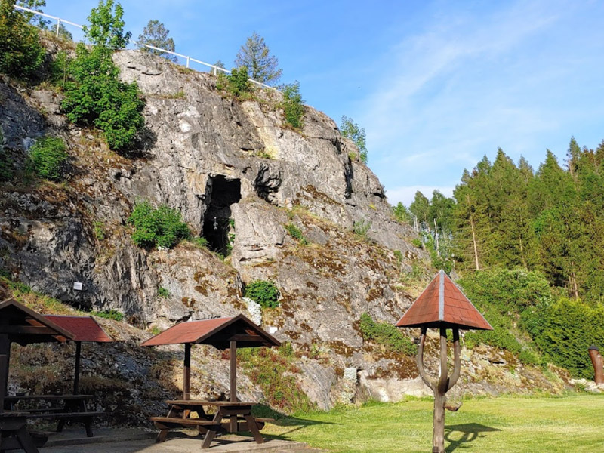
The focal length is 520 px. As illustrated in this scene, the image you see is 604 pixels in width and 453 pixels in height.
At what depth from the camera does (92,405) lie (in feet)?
46.0

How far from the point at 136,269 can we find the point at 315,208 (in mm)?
12077

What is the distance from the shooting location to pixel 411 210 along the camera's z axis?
78.8 meters

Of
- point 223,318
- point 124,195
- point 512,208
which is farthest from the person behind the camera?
point 512,208

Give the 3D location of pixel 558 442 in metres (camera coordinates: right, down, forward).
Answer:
(5.77, 4.87, 11.66)

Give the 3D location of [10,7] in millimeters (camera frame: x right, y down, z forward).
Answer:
(-14839, -11182, 26391)

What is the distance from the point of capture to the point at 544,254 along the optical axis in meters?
43.9

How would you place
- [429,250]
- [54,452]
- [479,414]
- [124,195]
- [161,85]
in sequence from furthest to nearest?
[429,250] → [161,85] → [124,195] → [479,414] → [54,452]

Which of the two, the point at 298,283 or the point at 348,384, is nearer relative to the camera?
the point at 348,384

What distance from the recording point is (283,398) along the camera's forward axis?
18578 mm

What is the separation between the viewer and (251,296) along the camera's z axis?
78.6ft

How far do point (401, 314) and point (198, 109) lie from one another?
16.5 m

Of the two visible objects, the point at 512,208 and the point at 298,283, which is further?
the point at 512,208

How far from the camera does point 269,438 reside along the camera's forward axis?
12.8 m

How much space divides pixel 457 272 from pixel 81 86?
111 feet

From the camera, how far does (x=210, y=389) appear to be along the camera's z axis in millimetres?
17016

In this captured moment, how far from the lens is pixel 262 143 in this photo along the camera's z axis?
32.8 m

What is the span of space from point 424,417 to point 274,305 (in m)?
9.13

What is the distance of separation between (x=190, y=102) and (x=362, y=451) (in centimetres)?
2439

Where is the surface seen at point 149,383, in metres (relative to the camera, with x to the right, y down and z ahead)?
(-4.71, 4.85, 15.94)

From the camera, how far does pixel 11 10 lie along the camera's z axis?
26406 mm

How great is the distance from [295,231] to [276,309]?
17.8ft

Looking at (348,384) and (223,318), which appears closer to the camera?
(223,318)
